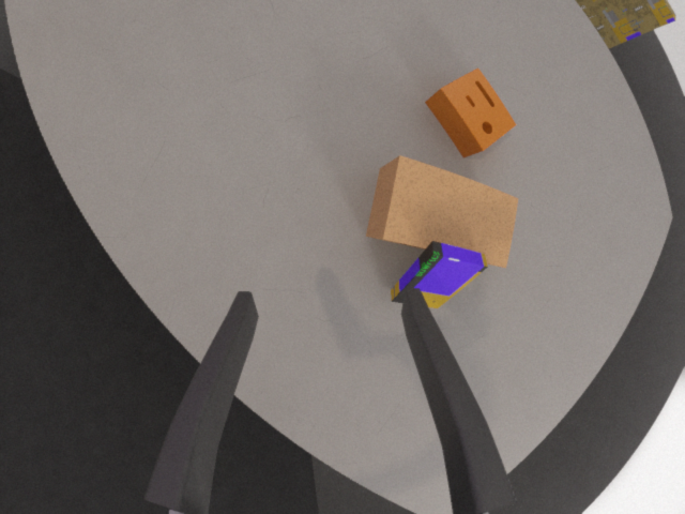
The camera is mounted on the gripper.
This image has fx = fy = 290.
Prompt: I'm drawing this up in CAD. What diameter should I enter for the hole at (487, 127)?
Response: 1.3 cm.

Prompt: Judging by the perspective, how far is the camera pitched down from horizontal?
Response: 79°.

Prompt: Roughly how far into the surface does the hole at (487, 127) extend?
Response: 1.1 cm.

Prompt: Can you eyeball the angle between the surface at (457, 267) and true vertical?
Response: 40°.

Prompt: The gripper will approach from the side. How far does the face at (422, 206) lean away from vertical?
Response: 90°.

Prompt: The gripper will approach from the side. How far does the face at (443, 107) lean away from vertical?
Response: 0°.

